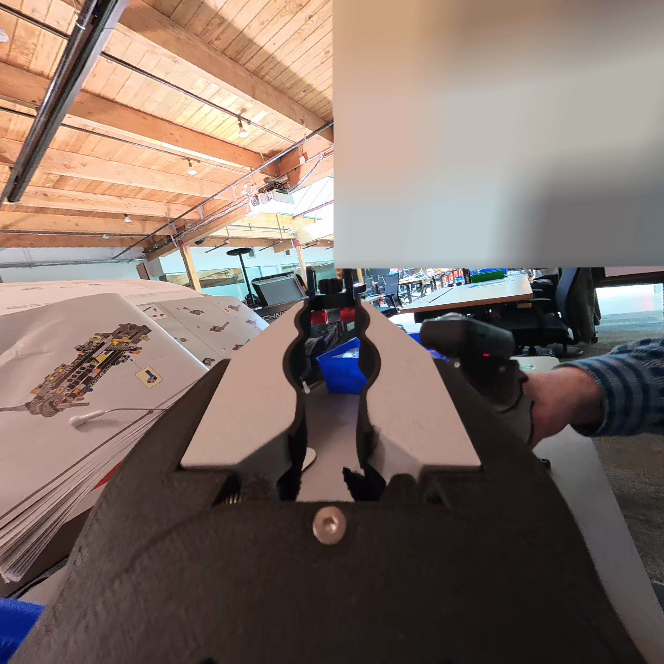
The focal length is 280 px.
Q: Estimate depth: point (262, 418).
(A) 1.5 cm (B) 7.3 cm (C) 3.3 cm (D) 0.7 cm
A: B
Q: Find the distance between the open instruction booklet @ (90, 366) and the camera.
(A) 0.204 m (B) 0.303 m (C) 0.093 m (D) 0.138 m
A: B
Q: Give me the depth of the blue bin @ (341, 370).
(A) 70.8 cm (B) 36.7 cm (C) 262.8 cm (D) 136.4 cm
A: A
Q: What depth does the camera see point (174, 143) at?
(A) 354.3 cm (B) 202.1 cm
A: A
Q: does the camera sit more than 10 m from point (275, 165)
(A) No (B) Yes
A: A
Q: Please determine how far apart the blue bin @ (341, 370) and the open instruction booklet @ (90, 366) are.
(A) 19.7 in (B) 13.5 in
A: A
